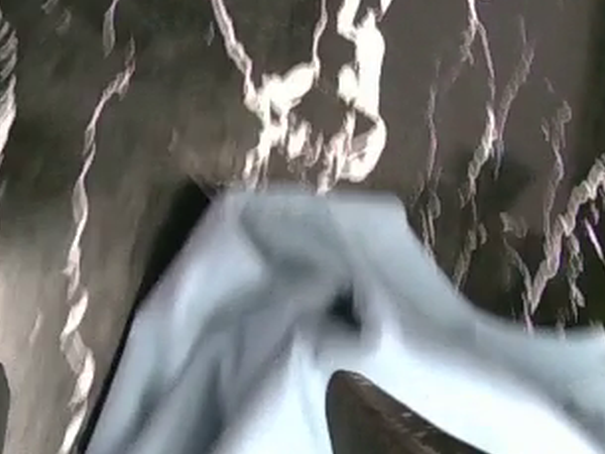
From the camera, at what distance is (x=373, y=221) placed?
0.28 m

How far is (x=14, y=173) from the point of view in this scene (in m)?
0.21

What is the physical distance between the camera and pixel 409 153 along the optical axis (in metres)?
0.29

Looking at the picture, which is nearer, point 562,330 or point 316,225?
point 316,225

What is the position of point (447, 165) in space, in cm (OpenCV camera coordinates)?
(5.2, -2.2, 29.9)

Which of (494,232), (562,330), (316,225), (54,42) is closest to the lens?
(54,42)

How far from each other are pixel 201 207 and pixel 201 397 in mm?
59

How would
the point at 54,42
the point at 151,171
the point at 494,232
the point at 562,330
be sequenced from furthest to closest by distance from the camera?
the point at 562,330 > the point at 494,232 > the point at 151,171 > the point at 54,42

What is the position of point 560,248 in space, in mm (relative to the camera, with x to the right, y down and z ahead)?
(107, 10, 347)

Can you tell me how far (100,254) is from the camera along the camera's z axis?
8.97 inches

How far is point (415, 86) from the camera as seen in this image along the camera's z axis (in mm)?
281

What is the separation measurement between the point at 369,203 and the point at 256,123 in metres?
0.06

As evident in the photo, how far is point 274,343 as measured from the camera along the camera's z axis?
0.23m

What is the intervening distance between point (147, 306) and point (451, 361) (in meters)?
0.10

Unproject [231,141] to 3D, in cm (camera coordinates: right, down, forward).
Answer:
(-2.3, -2.6, 24.5)

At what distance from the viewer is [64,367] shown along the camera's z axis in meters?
0.23

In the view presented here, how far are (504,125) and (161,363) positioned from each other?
0.16 meters

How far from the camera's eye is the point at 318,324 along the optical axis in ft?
0.78

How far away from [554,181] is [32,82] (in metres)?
0.22

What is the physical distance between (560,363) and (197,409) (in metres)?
0.19

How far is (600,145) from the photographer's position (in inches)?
13.57

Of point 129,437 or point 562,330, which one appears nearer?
point 129,437
